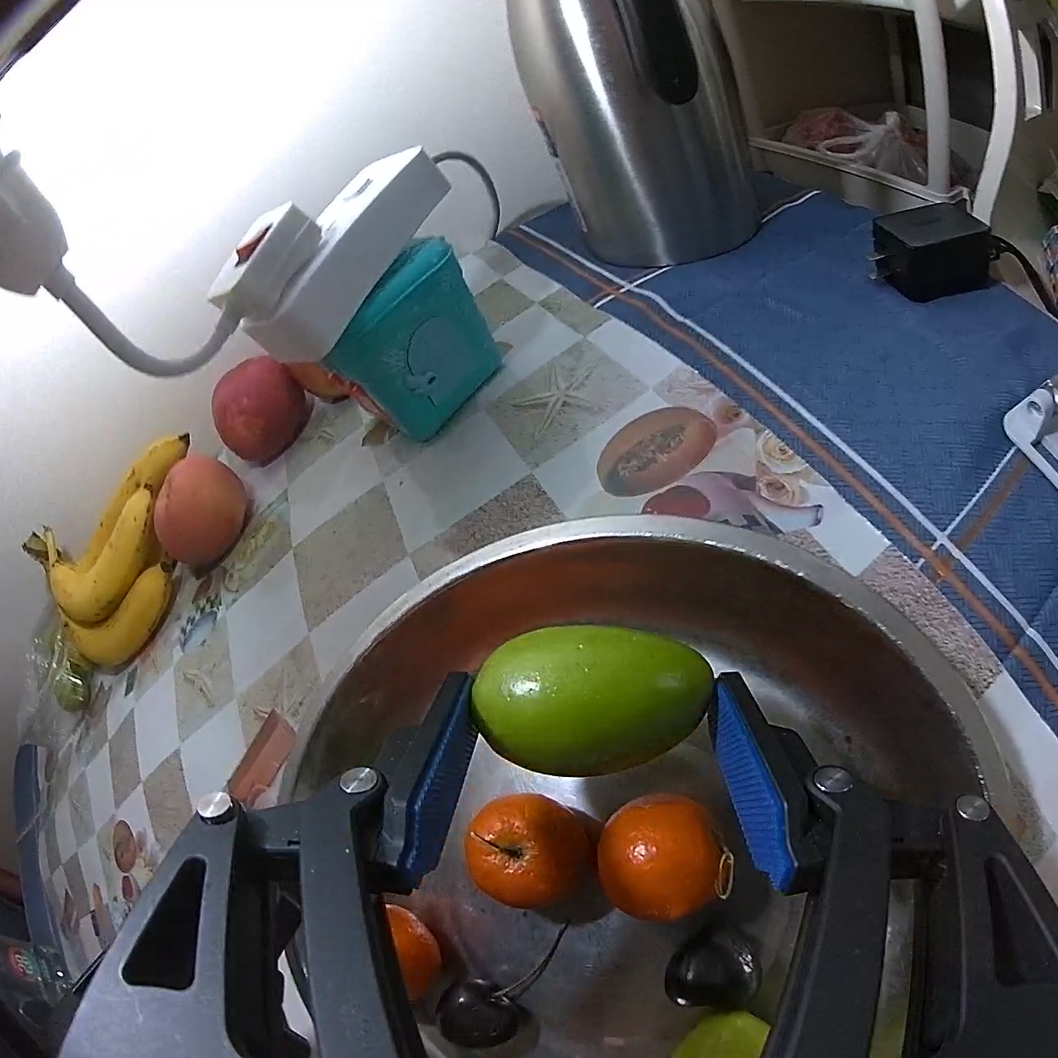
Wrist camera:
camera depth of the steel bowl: 13 cm.
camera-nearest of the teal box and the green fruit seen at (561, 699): The green fruit.
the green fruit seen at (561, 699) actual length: 5 cm.
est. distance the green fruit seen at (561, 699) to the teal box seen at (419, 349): 19 cm.
